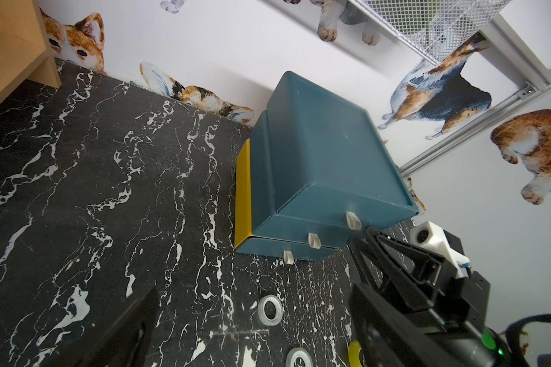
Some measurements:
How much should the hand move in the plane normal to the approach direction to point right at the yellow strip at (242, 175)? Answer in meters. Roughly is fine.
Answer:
0.03 to the left, then 0.09 down
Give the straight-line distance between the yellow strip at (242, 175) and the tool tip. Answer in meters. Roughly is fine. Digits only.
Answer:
0.32
